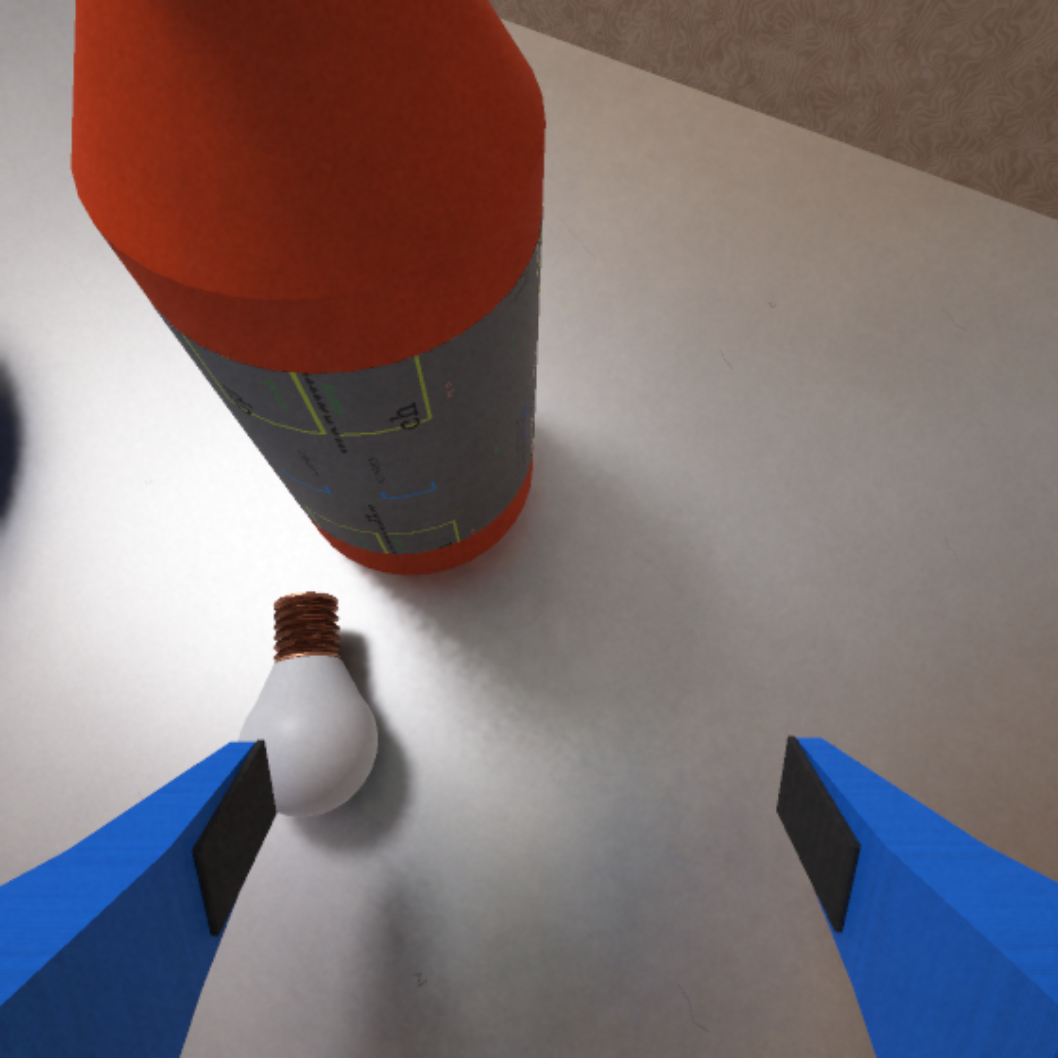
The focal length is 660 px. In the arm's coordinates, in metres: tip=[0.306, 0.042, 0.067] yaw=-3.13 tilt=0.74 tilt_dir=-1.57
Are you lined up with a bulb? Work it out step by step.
Bulb: at (312, 711)
Spot straight below the gripper: (524, 783)
Gap right in the picture ≈ -0.040 m
Gap up in the picture ≈ 0.012 m
Picture right, in the arm's axes = (cos(yaw), sin(yaw)) = (cos(-3.13), sin(-3.13)) = (-1.000, -0.012)
Picture up, in the arm's axes = (-sin(yaw), cos(yaw)) = (0.012, -1.000)
Move = gap right × picture right + gap up × picture up = -0.040 × (-1.000, -0.012) + 0.012 × (0.012, -1.000) = (0.040, -0.012) m
Goal = tip + move = (0.306, 0.042) + (0.040, -0.012) = (0.346, 0.030) m
Length of the move = √(0.040² + (-0.012)²) = 0.042 m
Lined up (within 0.02 m)? 0.042 ≥ 0.02, so no
